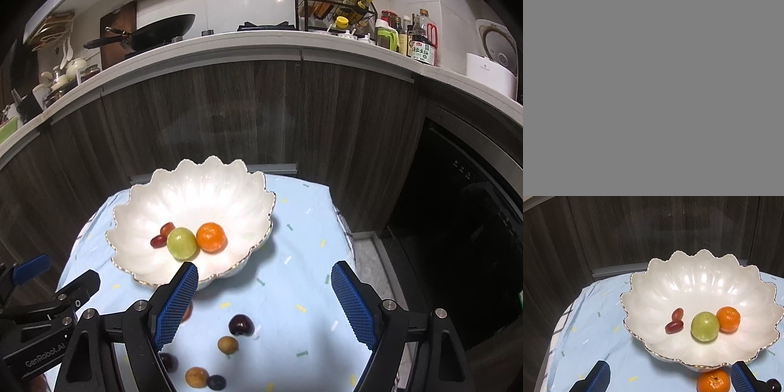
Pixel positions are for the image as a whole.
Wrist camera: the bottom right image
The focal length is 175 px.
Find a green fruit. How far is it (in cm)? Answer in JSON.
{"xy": [704, 326], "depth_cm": 27.3}
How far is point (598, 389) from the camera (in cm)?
8.7
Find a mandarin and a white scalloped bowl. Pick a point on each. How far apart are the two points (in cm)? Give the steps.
Mandarin: pixel (728, 319), depth ~ 28.7 cm
White scalloped bowl: pixel (687, 282), depth ~ 38.9 cm
Offset across the image ~ 10.2 cm
Depth offset = 38.9 - 28.7 = 10.2 cm
Straight-line distance = sqrt(offset across the image**2 + depth offset**2) = sqrt(10.2**2 + 10.2**2) = 14.4 cm
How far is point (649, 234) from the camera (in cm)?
50.8
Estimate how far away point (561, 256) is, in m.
0.532
